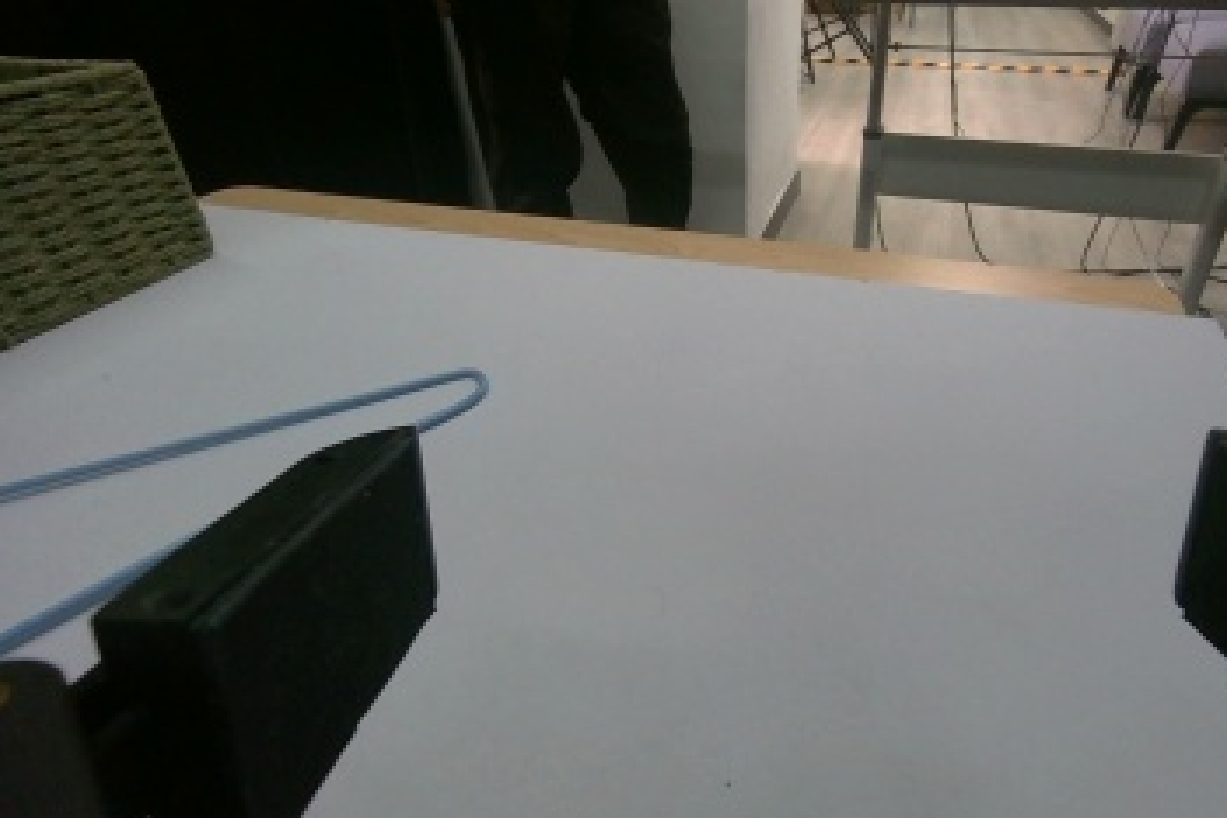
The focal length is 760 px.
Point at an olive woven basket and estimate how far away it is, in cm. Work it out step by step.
Pixel: (96, 214)
Endpoints: (101, 64), (101, 302)
Size in the image = 302 − 64 = 238 px
Real size ≈ 13.4 cm
Distance from the camera = focal length × real size ÷ size in the image = 760 × 13.4 ÷ 238 = 42.8 cm
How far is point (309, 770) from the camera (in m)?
0.067
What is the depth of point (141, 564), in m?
0.273
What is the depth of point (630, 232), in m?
0.585
